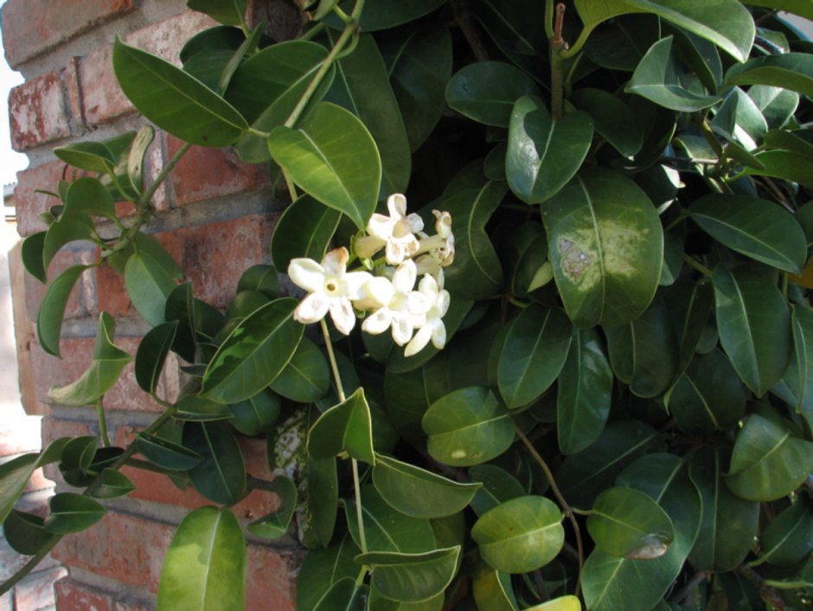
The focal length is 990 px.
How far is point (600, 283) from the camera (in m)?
0.62
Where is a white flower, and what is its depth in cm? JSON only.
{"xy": [328, 289], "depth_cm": 57.2}
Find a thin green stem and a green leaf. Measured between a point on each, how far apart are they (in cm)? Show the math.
Thin green stem: pixel (559, 498), depth ≈ 70.7 cm
Green leaf: pixel (604, 248), depth ≈ 62.7 cm
Offset in the image plane ≈ 17.4 cm
Depth offset = 70.7 − 62.7 = 8.0 cm
Straight-line distance = √(offset in the image plane² + depth offset²) = √(17.4² + 8.0²) = 19.2 cm
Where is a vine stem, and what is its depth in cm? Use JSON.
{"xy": [352, 460], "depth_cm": 66.7}
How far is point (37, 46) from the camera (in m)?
0.90
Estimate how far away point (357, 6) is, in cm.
63.6
